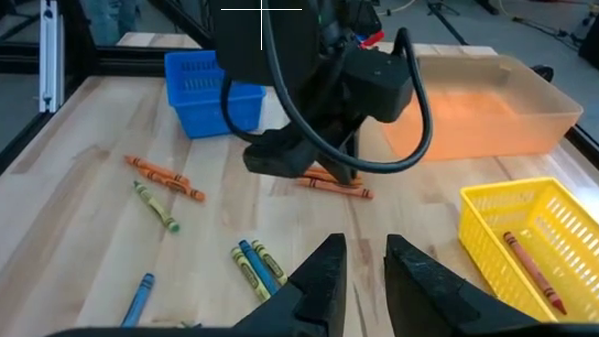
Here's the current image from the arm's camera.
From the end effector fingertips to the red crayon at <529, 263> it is 29.6 cm.
